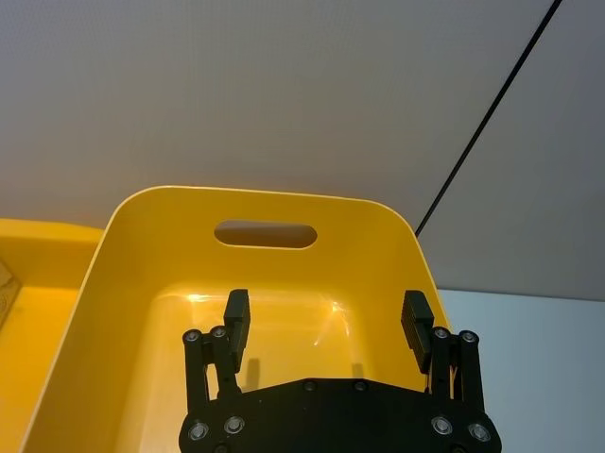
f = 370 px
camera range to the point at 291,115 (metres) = 0.23
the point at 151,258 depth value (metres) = 0.29
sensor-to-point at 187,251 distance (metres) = 0.30
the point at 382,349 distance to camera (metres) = 0.30
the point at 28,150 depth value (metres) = 0.25
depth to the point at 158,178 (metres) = 0.27
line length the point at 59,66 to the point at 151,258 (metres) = 0.14
